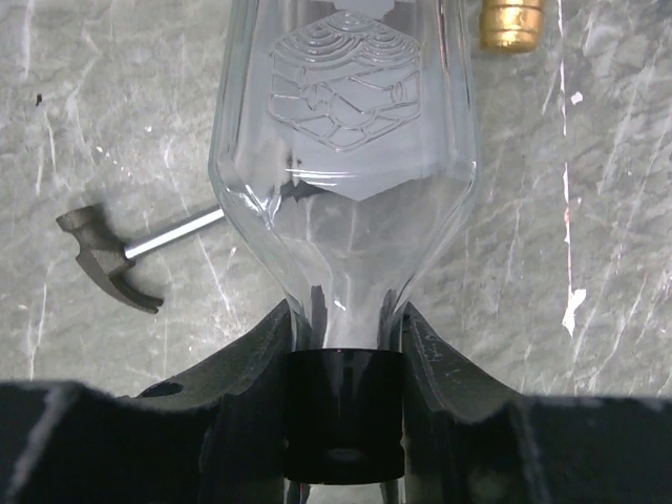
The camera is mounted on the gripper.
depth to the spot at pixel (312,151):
4.4 in
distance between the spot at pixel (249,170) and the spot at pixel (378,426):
2.8 in
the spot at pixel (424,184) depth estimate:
4.4 in
